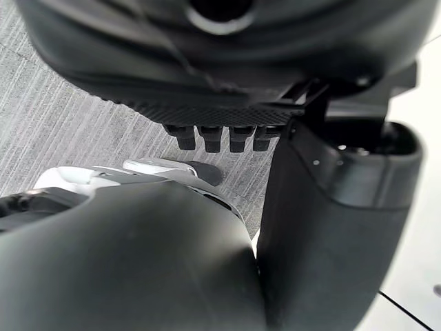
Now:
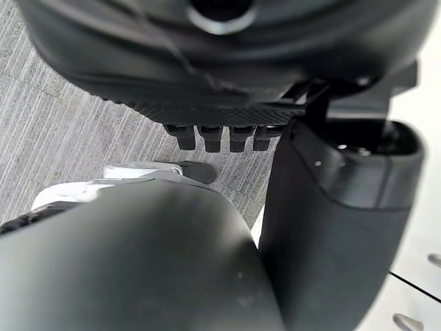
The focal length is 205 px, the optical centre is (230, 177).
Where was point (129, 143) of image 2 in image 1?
[139, 139]
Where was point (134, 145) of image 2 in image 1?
[144, 141]
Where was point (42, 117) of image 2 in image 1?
[60, 106]
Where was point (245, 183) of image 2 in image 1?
[251, 189]
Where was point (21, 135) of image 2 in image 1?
[39, 122]
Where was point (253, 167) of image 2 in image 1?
[260, 174]
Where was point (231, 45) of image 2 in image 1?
on the gripper
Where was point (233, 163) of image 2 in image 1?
[240, 167]
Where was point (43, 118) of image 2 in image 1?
[61, 108]
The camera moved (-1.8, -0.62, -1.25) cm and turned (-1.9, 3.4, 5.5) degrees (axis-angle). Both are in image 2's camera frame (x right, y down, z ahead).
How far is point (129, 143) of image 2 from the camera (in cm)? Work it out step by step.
In image 1: (139, 139)
Lens distortion: small
Corrected for the turn = (139, 139) rotated by (1.9, -3.4, -5.5) degrees = (120, 141)
Parallax in x = 120 - 129 = -9 px, too small to triangulate
Depth by eye ≈ 57.9 cm
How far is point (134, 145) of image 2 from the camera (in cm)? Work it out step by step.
In image 1: (144, 141)
Lens distortion: small
Corrected for the turn = (144, 141) rotated by (1.9, -3.4, -5.5) degrees = (125, 142)
Parallax in x = 125 - 134 = -9 px, too small to triangulate
Depth by eye ≈ 58.2 cm
